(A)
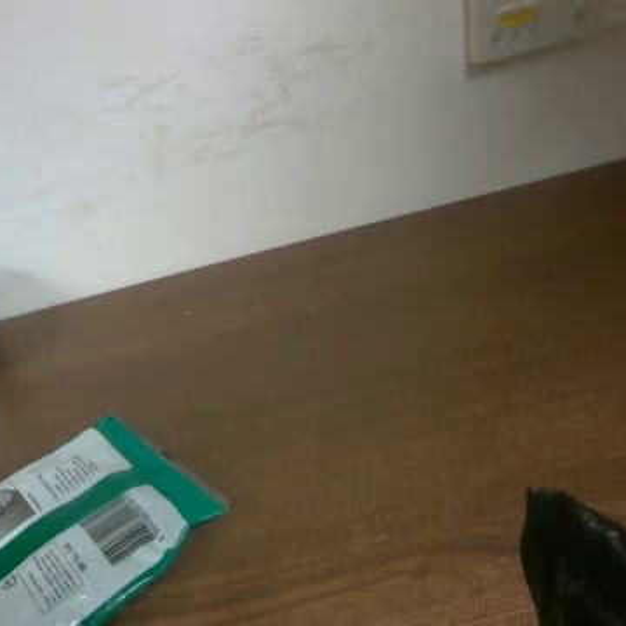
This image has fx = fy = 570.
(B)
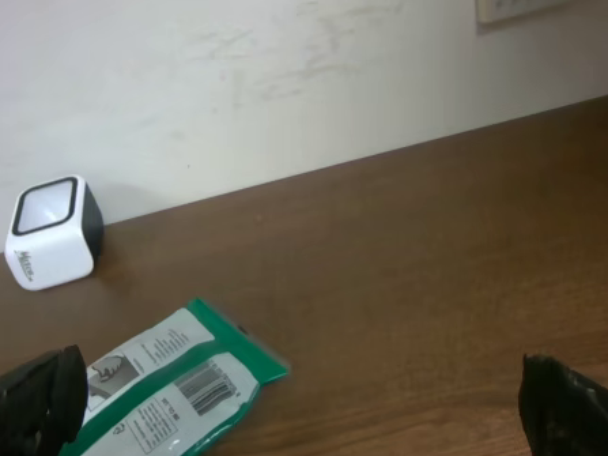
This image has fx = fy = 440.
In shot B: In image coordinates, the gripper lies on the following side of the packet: right.
